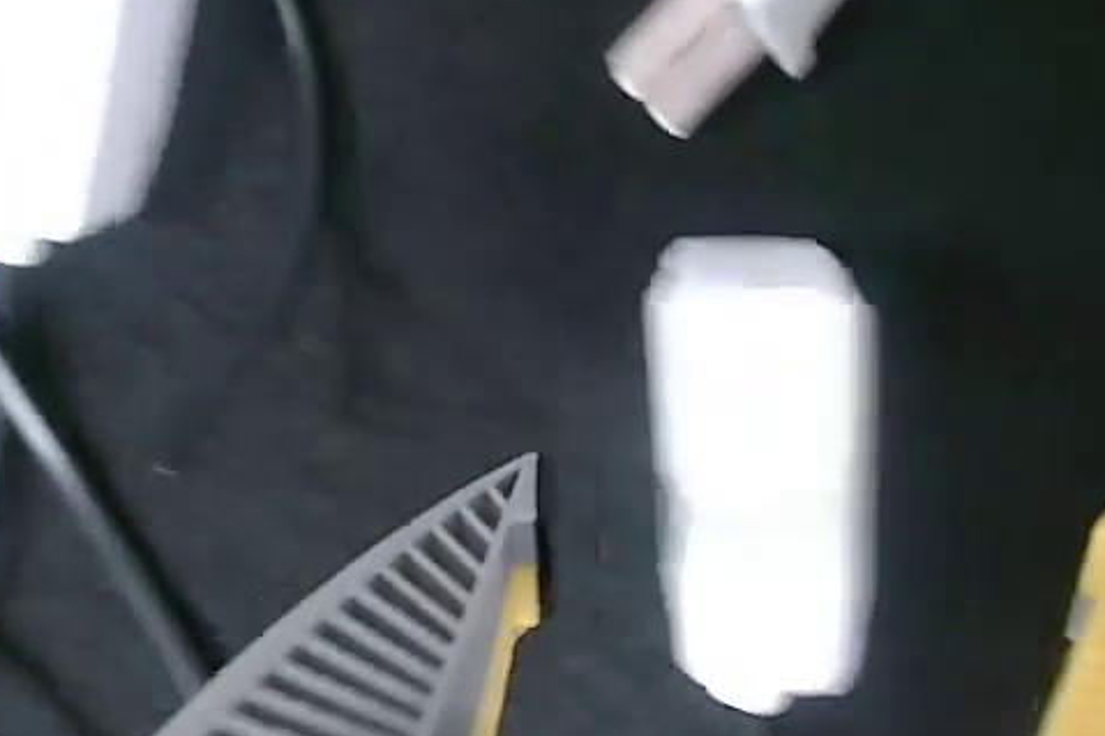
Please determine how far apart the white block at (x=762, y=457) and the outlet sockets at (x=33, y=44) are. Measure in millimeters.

111 mm

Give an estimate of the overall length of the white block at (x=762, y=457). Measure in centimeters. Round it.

7 cm

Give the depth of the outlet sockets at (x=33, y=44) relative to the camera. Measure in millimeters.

137 mm

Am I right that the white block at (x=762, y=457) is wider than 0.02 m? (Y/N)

Y

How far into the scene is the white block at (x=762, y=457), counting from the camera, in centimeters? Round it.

14 cm

